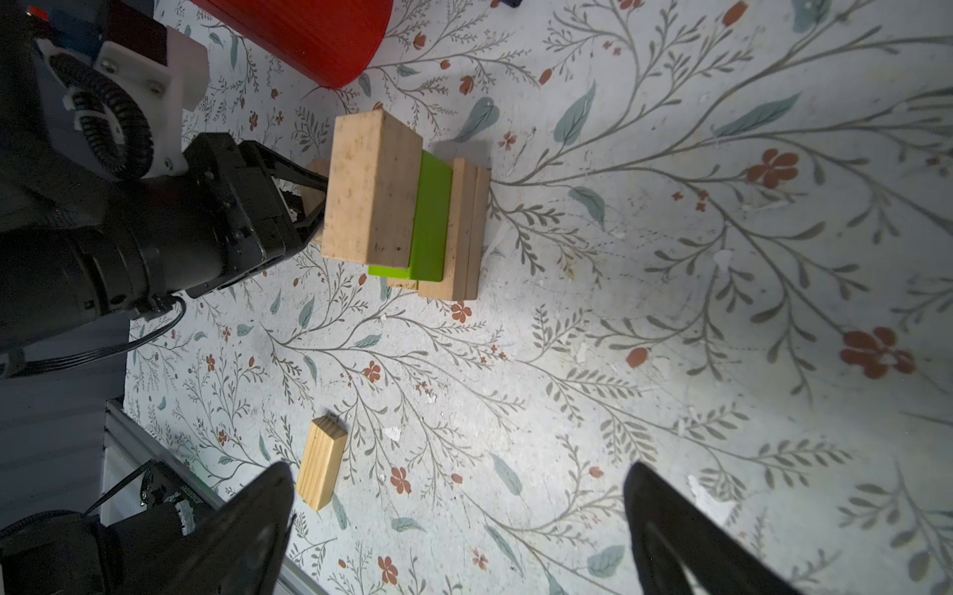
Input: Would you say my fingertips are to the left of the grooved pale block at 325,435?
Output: no
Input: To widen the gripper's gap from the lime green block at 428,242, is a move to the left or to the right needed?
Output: right
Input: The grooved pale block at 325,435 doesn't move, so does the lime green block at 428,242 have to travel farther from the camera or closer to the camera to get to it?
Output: farther
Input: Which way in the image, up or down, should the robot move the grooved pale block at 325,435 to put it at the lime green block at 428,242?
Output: up
